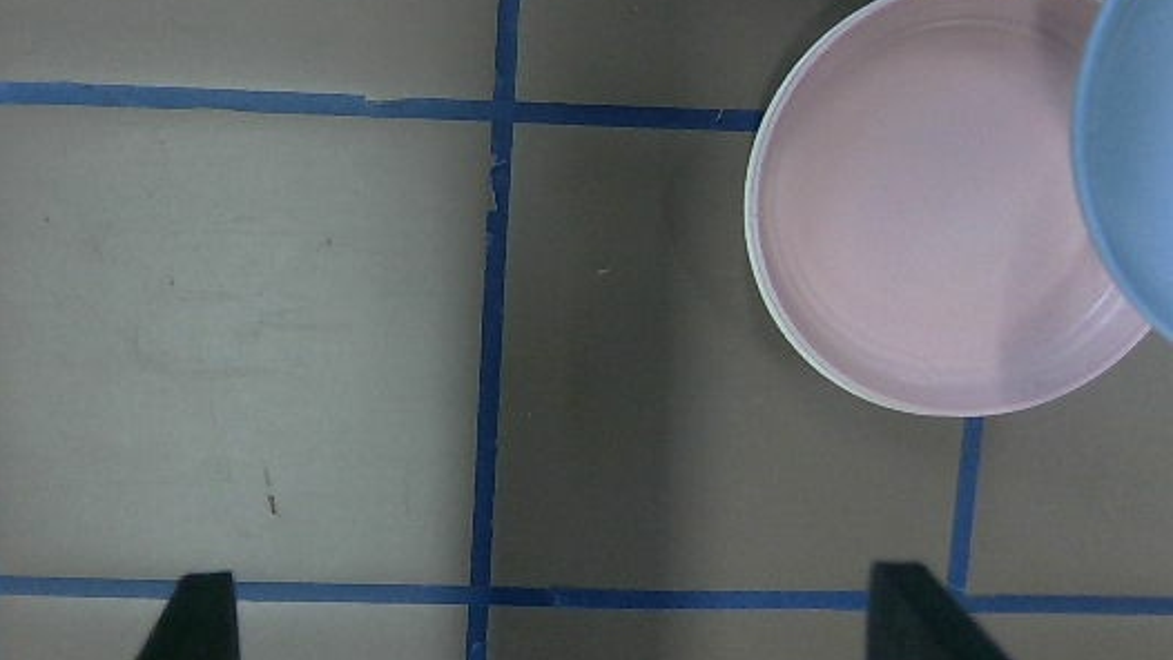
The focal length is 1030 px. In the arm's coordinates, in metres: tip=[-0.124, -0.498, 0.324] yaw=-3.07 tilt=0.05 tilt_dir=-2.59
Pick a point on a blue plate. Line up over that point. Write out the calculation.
Blue plate: pixel (1140, 210)
Where the gripper would land: (466, 278)
Error right in the picture ≈ 0.274 m
Error up in the picture ≈ 0.033 m
Picture right, in the arm's axes = (cos(yaw), sin(yaw)) = (cos(-3.07), sin(-3.07)) = (-0.997, -0.072)
Picture up, in the arm's axes = (-sin(yaw), cos(yaw)) = (0.072, -0.997)
Move = error right · picture right + error up · picture up = 0.274 · (-0.997, -0.072) + 0.033 · (0.072, -0.997) = (-0.271, -0.053) m
Target = tip + move = (-0.124, -0.498) + (-0.271, -0.053) = (-0.395, -0.551) m
Length of the move = √((-0.271)² + (-0.053)²) = 0.276 m
Lined up to begin with (within 0.02 m)? 0.276 ≥ 0.02, so no
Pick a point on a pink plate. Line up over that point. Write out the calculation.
Pink plate: pixel (922, 255)
Where the gripper would land: (466, 278)
Error right in the picture ≈ 0.218 m
Error up in the picture ≈ 0.007 m
Picture right, in the arm's axes = (cos(yaw), sin(yaw)) = (cos(-3.07), sin(-3.07)) = (-0.997, -0.072)
Picture up, in the arm's axes = (-sin(yaw), cos(yaw)) = (0.072, -0.997)
Move = error right · picture right + error up · picture up = 0.218 · (-0.997, -0.072) + 0.007 · (0.072, -0.997) = (-0.217, -0.023) m
Target = tip + move = (-0.124, -0.498) + (-0.217, -0.023) = (-0.341, -0.521) m
Length of the move = √((-0.217)² + (-0.023)²) = 0.218 m
Lined up to begin with (within 0.02 m)? 0.218 ≥ 0.02, so no
